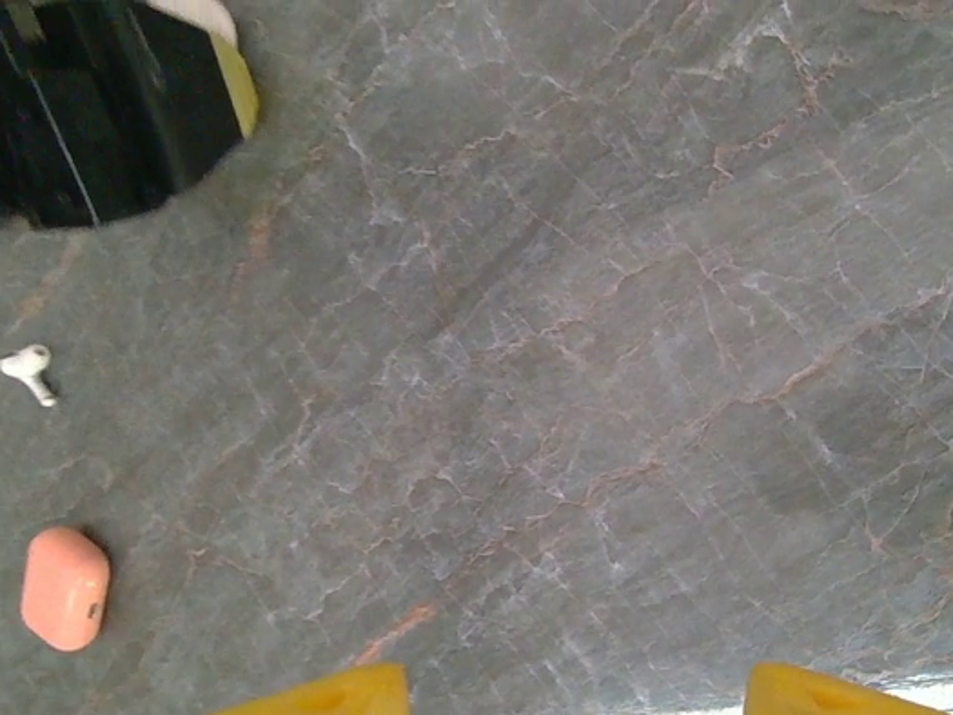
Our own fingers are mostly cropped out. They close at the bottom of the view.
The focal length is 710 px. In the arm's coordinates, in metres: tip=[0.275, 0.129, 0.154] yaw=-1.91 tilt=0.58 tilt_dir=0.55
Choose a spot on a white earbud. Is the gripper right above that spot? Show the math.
White earbud: pixel (28, 372)
Going straight down, the gripper lands at: (780, 502)
Error right in the picture ≈ -0.370 m
Error up in the picture ≈ 0.036 m
Picture right, in the arm's axes = (cos(yaw), sin(yaw)) = (cos(-1.91), sin(-1.91)) = (-0.333, -0.943)
Picture up, in the arm's axes = (-sin(yaw), cos(yaw)) = (0.943, -0.333)
Move = error right × picture right + error up × picture up = -0.370 × (-0.333, -0.943) + 0.036 × (0.943, -0.333) = (0.157, 0.337) m
Target = tip + move = (0.275, 0.129) + (0.157, 0.337) = (0.432, 0.466) m
Distance to move = √(0.157² + 0.337²) = 0.372 m
Lined up (within 0.02 m)? 0.372 ≥ 0.02, so no
